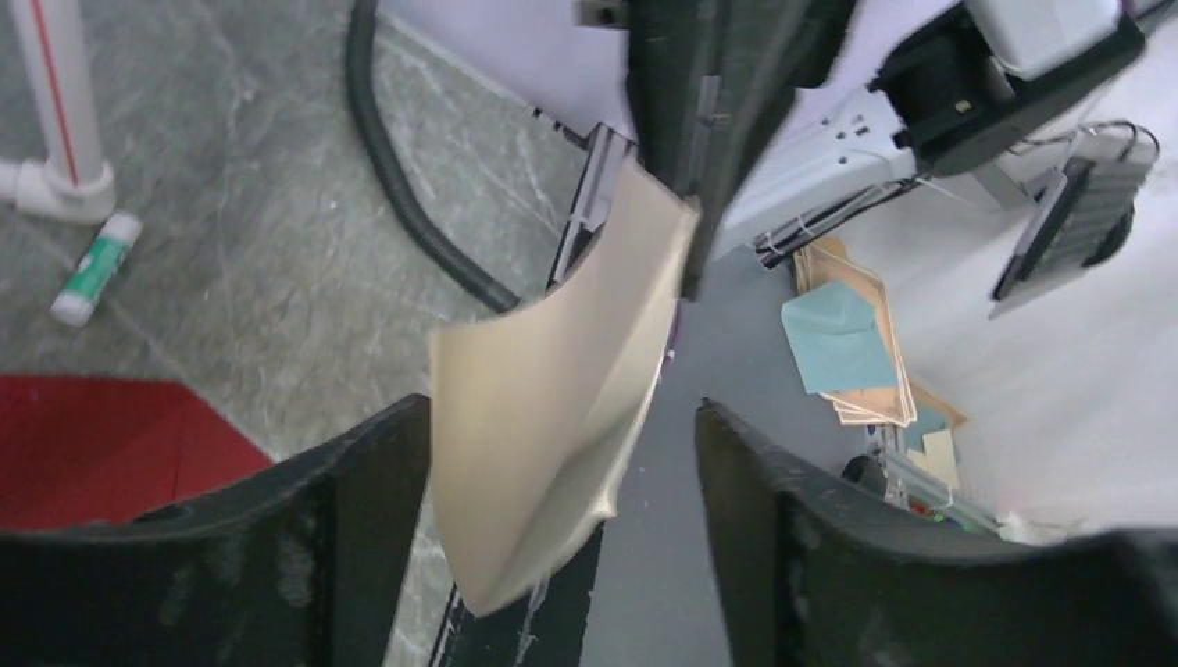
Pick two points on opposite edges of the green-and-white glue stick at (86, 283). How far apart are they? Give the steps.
Actual span ≈ 8.3 cm
Edges: (64, 323), (127, 215)
Apparent span = √((127 - 64)² + (323 - 215)²) = 125 px
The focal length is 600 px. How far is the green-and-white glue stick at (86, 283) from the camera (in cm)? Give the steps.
Distance = focal length · actual span / apparent span = 600 · 8.3 / 125 = 39.8 cm
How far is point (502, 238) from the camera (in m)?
0.62
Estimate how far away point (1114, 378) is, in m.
1.35
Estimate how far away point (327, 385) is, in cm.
46.3
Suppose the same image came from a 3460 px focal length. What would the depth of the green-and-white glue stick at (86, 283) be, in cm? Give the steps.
Distance = focal length · actual span / apparent span = 3460 · 8.3 / 125 = 229.7 cm
